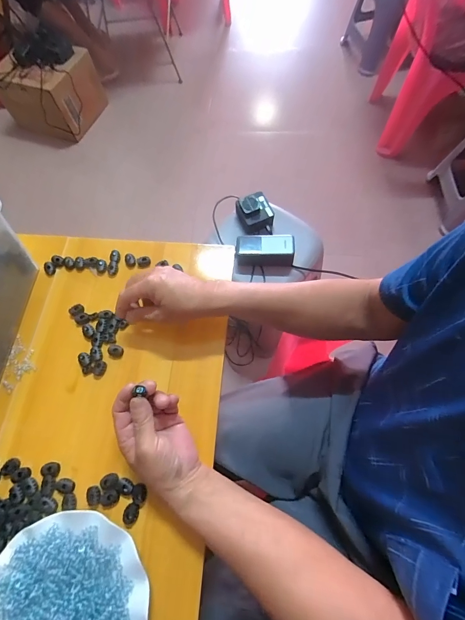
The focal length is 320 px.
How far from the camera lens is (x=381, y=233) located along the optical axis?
1208 mm

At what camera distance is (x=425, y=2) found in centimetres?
89.6

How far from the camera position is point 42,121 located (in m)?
1.27

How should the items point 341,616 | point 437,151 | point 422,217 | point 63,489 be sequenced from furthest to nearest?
point 437,151 → point 422,217 → point 63,489 → point 341,616

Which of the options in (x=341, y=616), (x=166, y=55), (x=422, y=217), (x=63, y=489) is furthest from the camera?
(x=166, y=55)

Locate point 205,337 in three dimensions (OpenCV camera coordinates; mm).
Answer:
(-44, 43, 522)

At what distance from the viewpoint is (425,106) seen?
1102 millimetres

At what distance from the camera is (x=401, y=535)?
31.2cm

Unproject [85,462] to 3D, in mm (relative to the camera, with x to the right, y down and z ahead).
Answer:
(-193, 199, 430)

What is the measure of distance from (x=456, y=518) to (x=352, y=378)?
0.26 metres

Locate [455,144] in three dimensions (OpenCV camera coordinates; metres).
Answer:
(1.078, -0.808, 1.547)

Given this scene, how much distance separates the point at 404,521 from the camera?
316 millimetres

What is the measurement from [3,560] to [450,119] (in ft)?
6.50

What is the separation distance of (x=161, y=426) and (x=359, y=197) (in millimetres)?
1082

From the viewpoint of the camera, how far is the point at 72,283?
53.1 cm

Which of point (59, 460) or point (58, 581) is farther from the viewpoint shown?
point (59, 460)

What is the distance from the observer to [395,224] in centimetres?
119.1

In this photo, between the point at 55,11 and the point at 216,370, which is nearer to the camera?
the point at 216,370

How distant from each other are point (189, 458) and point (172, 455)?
0.03m

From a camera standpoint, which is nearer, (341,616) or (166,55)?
(341,616)

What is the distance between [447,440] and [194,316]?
0.973 ft

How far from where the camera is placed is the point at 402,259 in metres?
1.22

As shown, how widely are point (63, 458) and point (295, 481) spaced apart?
344 mm
